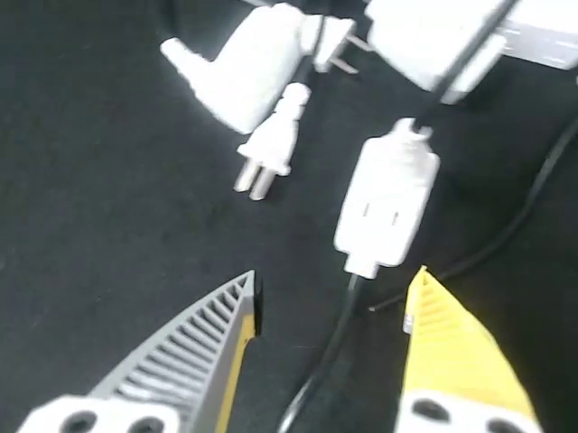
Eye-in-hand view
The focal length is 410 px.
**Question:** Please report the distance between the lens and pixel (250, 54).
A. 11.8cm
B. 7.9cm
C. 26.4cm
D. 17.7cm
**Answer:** D. 17.7cm

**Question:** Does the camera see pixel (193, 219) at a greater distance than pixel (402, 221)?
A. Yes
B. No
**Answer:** A. Yes

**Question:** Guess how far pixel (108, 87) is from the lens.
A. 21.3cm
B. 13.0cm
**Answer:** A. 21.3cm

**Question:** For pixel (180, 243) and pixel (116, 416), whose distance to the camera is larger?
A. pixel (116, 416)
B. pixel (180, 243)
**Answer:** B. pixel (180, 243)

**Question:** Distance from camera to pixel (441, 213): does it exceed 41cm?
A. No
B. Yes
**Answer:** A. No

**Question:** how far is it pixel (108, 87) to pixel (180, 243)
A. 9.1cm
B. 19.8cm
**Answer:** A. 9.1cm

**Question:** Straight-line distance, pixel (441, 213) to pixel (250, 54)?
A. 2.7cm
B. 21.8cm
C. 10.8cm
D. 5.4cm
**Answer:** C. 10.8cm

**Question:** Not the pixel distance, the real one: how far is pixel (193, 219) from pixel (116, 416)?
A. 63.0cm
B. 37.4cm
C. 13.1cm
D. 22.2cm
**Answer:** C. 13.1cm

